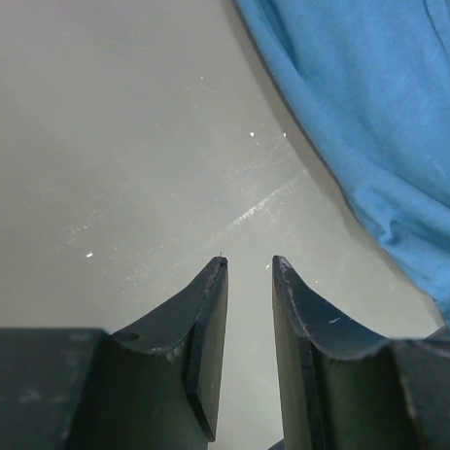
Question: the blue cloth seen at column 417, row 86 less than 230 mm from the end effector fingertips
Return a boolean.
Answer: true

